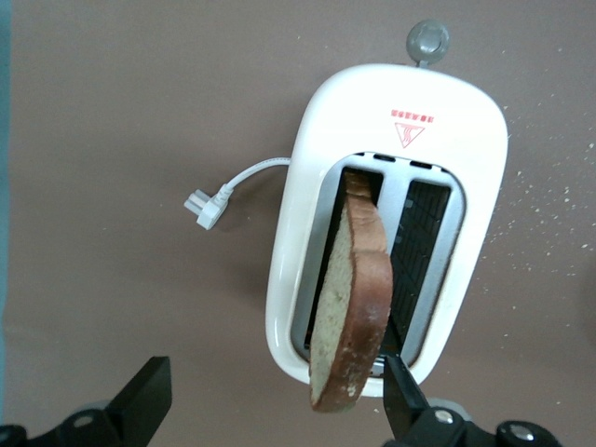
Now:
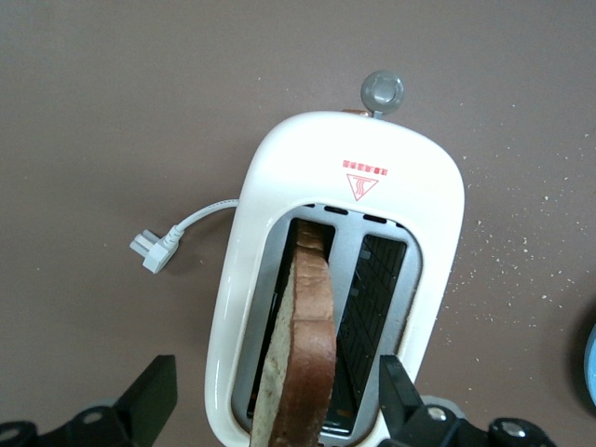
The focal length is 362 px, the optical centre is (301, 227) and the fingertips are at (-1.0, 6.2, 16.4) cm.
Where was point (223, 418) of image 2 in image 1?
[284, 350]
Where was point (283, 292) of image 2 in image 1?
[335, 236]
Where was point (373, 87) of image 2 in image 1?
[419, 37]
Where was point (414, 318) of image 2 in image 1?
[457, 258]
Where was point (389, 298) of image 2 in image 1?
[433, 240]
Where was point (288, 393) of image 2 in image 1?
[352, 310]
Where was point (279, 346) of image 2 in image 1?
[338, 279]
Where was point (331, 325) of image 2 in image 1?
[386, 256]
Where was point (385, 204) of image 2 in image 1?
[430, 150]
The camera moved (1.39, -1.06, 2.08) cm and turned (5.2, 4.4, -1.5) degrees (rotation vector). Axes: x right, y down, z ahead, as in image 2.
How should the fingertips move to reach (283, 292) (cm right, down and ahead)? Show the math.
In image 1: (335, 236)
Lens distortion: small
Without the rotation = (335, 236) rotated by (-5.2, -4.4, 1.5) degrees = (307, 269)
Shift in x = 307 - 283 = 24 px
Pixels from centre = 307 - 301 = 6 px
Depth = (focal length * move right - pixels from centre * move ahead) / shift = (362 * 1.39 - 6 * 2.08) / 24 = (503.18 - 12.48) / 24 = 490.7 / 24 = 20.4 cm
Right of the camera = (x - centre x) * depth / focal length = (283 - 301) * 20.4 / 362 = -1.0 cm
Down from the camera = (y - centre y) * depth / focal length = (292 - 227) * 20.4 / 362 = 3.7 cm
Offset = (right, down, depth) - fingertips = (-1.0, 3.7, 20.4) - (-1.0, 6.2, 16.4) = (0.0, -2.5, 4.0) cm
Between the fingers? no
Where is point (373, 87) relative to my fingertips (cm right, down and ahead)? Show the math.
In image 1: (419, 37)
Lens distortion: small
Without the rotation = (419, 37) rotated by (-5.2, -4.4, 1.5) degrees = (389, 83)
Shift in x = 389 - 373 = 16 px
Pixels from centre = 389 - 301 = 88 px
Depth = (focal length * move right - pixels from centre * move ahead) / shift = (362 * 1.39 - 88 * 2.08) / 16 = (503.18 - 183.04) / 16 = 320.14 / 16 = 20.0 cm
Right of the camera = (x - centre x) * depth / focal length = (373 - 301) * 20.0 / 362 = 4.0 cm
Down from the camera = (y - centre y) * depth / focal length = (87 - 227) * 20.0 / 362 = -7.7 cm
Offset = (right, down, depth) - fingertips = (4.0, -7.7, 20.0) - (-1.0, 6.2, 16.4) = (5.0, -13.9, 3.6) cm
Between the fingers? no
